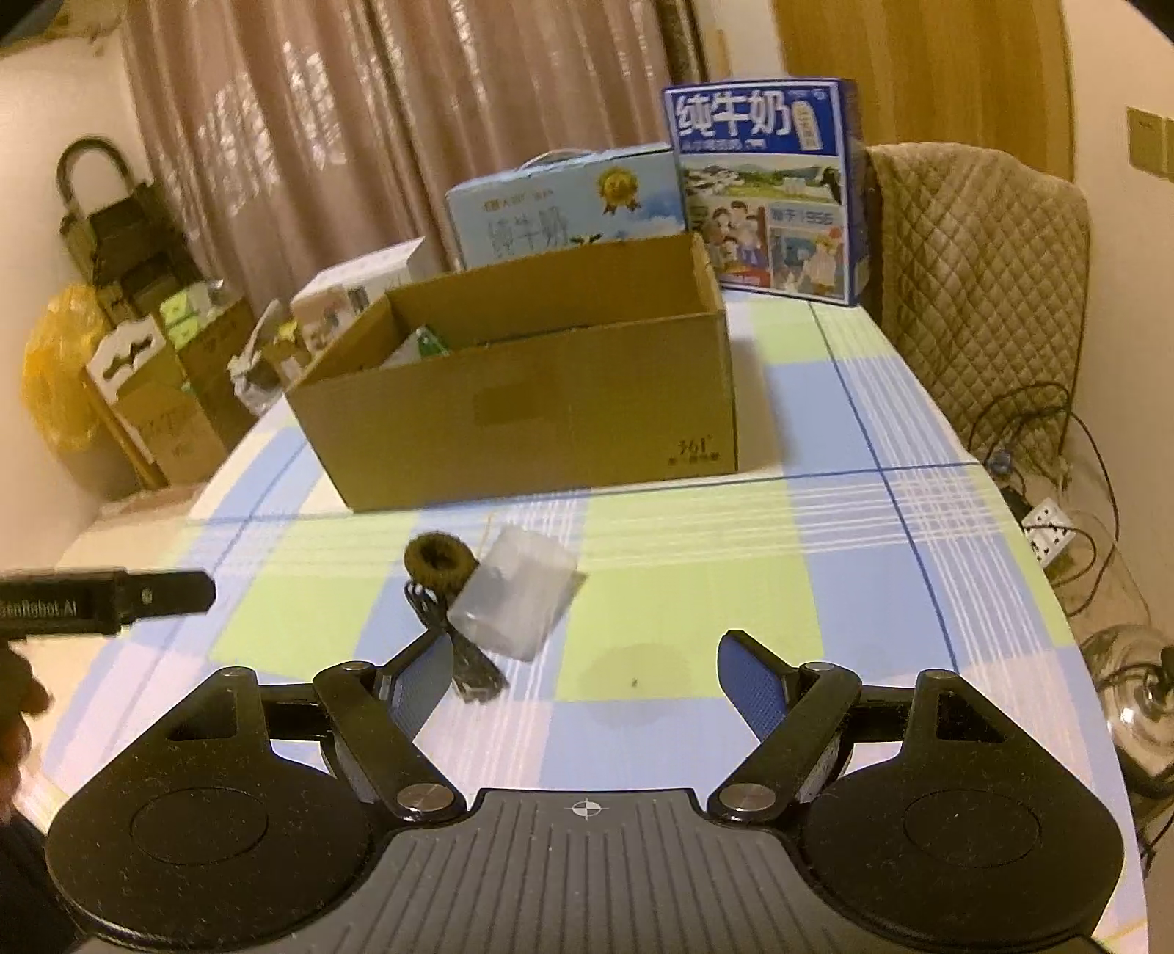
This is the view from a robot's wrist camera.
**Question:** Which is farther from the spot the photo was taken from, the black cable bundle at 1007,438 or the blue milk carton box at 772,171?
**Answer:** The black cable bundle.

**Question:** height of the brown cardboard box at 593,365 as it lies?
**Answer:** 5.1 inches.

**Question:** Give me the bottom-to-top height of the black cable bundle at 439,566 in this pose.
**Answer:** 1.5 inches.

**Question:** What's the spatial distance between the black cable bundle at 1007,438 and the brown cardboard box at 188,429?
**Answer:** 68.4 inches.

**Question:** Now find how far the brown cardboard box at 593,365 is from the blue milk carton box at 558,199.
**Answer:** 13.8 inches.

